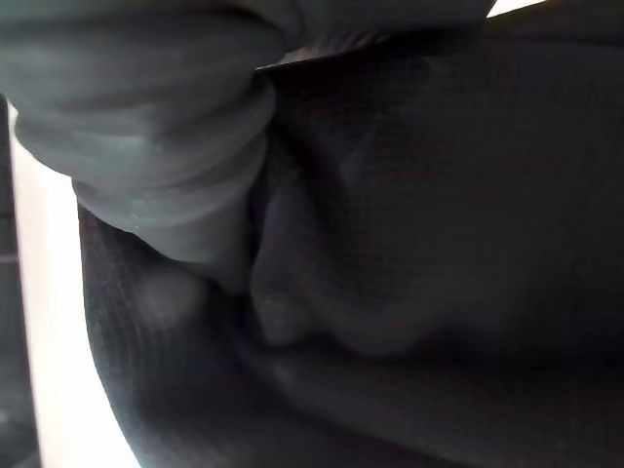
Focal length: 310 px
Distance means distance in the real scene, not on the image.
Euclidean point column 79, row 434–point column 598, row 377 = 24.9 cm.
point column 582, row 125 depth estimate = 6.4 cm.
shallower of point column 79, row 434 and point column 496, row 195 = Point column 496, row 195.
